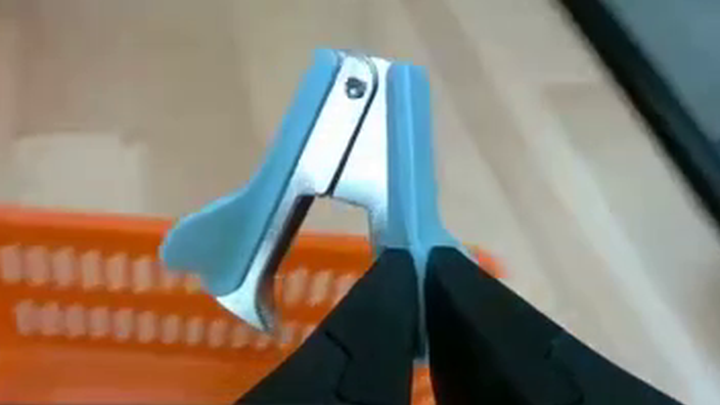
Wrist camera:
distance from camera to the surface at [226, 58] (m) ... 0.300
the surface at [242, 35] camera range (m) ... 0.312
camera depth of the surface at [614, 266] (m) ... 0.269
front-most of the surface at [103, 252], the surface at [228, 60] ... surface at [103, 252]
